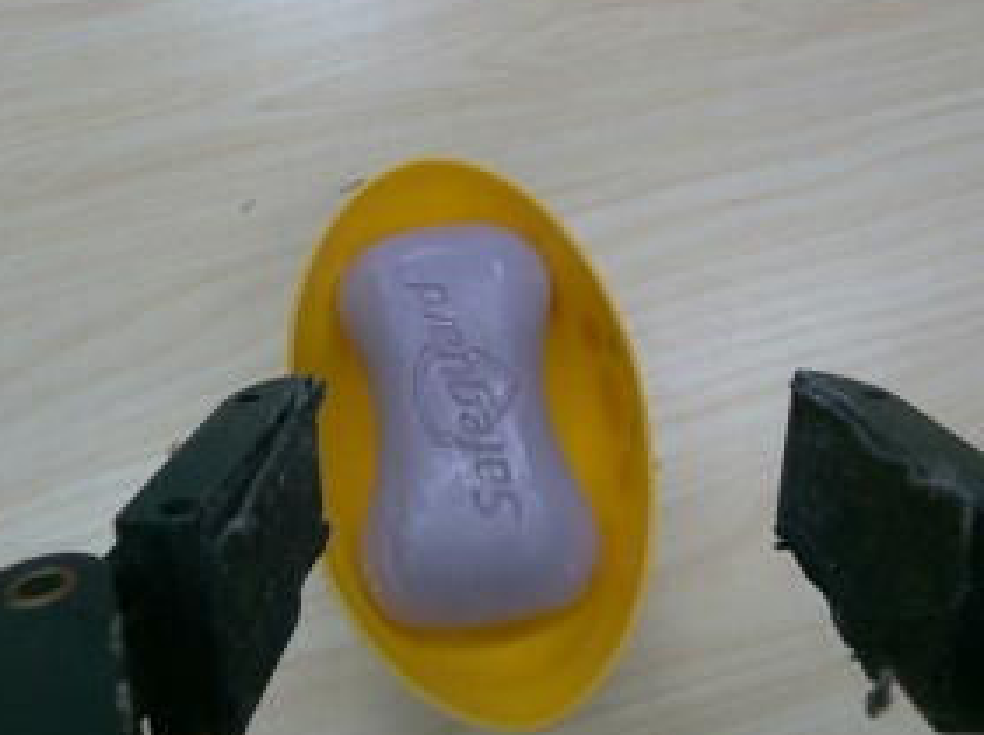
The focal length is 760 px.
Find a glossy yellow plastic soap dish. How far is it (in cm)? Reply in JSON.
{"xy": [506, 673], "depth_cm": 16.0}
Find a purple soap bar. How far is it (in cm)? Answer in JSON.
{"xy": [481, 533], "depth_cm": 15.7}
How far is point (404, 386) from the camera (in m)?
0.17
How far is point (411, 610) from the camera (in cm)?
15.9
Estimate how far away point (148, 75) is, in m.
0.25
